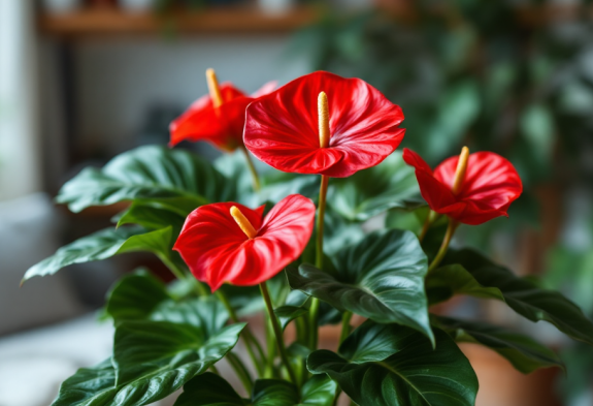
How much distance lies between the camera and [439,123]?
243 cm

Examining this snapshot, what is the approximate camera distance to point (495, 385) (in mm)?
2202

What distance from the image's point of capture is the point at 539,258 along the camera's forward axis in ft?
9.15

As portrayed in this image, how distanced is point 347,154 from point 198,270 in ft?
0.53

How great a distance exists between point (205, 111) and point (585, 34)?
2246 millimetres

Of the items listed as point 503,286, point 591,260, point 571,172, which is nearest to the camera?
point 503,286

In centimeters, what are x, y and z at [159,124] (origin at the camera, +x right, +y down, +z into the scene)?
(-57, -33, 304)

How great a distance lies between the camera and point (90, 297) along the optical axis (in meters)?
2.37

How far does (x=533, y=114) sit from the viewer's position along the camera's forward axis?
7.80 ft

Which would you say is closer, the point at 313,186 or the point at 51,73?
the point at 313,186

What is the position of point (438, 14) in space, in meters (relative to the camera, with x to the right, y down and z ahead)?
(0.52, -0.68, 2.66)

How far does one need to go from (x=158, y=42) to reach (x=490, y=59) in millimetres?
1374

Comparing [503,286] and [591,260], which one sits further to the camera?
[591,260]

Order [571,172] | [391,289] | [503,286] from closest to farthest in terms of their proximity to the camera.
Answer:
[391,289], [503,286], [571,172]

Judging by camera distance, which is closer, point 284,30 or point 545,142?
point 545,142

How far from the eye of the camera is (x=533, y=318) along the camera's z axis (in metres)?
0.67

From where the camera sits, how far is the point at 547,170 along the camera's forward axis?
7.69ft

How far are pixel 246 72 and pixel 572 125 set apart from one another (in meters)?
1.32

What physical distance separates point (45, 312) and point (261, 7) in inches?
55.1

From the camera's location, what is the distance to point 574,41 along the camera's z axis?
2487 mm

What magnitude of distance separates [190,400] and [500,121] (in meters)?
2.29

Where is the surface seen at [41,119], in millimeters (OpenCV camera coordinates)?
(-1021, -335, 2903)

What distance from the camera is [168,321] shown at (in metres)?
0.77
